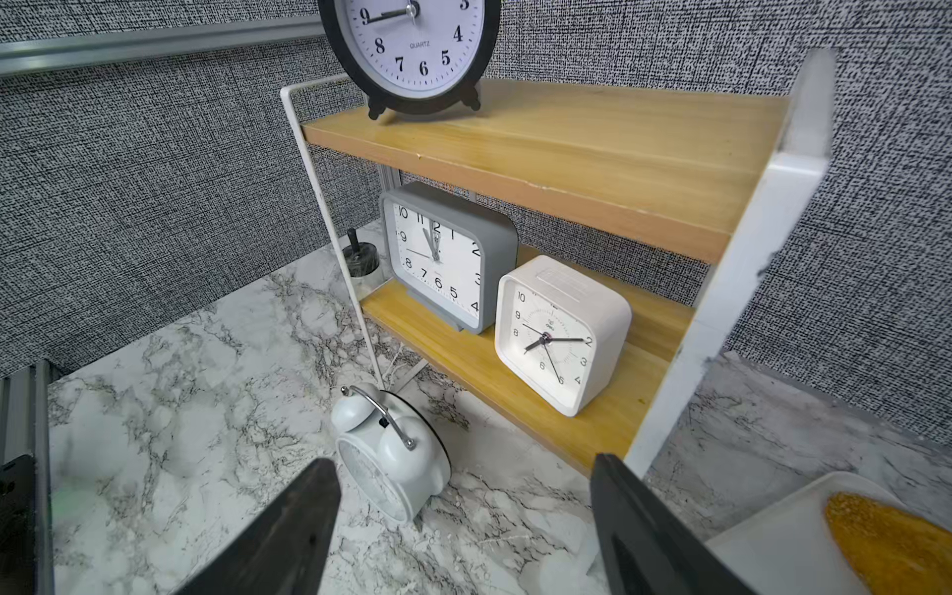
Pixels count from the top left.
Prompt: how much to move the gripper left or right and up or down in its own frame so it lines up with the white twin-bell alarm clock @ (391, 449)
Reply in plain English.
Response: It's 6.3 cm to the left and 15.2 cm down.

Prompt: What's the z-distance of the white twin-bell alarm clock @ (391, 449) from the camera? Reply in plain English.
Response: Estimated at 28.2 cm.

